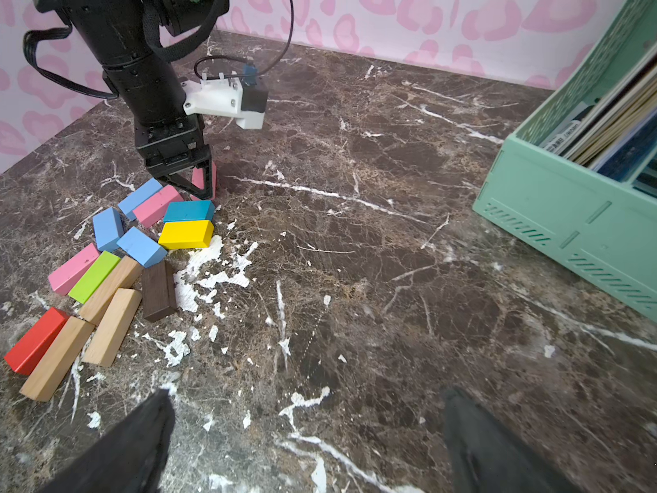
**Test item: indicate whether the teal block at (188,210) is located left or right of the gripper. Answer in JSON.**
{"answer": "left"}

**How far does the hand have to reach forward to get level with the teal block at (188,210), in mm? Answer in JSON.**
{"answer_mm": 277}

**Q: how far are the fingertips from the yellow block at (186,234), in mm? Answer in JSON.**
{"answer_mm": 291}

